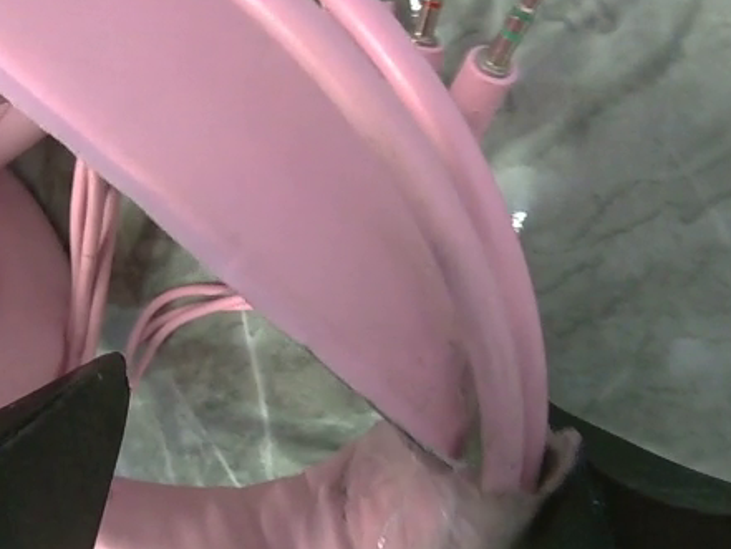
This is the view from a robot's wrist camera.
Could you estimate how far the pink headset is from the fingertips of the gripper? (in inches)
3.1 in.

